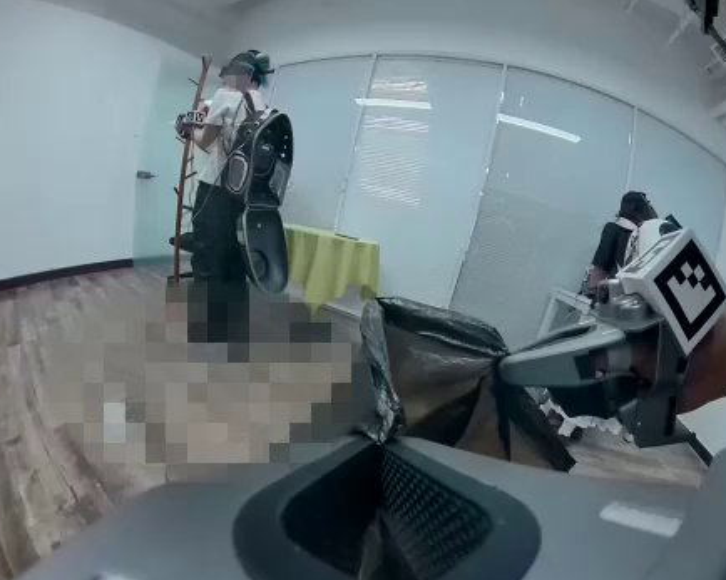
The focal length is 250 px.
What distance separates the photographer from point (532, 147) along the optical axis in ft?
5.229

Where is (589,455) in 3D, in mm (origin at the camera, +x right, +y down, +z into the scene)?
(1246, 885, 909)

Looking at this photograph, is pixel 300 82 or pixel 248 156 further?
pixel 300 82

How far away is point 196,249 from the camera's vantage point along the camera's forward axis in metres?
1.126

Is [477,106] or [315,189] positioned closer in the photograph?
[477,106]

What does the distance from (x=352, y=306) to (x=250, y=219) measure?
1355 mm

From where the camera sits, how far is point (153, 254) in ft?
8.301

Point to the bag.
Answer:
[424,365]

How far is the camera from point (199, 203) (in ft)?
3.402

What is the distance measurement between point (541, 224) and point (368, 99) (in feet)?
5.901

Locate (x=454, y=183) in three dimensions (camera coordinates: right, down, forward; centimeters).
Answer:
(70.8, -85.5, 185.9)

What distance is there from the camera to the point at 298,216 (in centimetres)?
239.9

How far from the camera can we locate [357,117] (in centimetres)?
205.9

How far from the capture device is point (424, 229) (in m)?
2.002

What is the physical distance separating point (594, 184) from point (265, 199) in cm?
227.7

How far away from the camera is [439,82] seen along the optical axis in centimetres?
176.2

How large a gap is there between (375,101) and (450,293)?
181.0 centimetres

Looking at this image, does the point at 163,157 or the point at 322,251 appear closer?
the point at 322,251
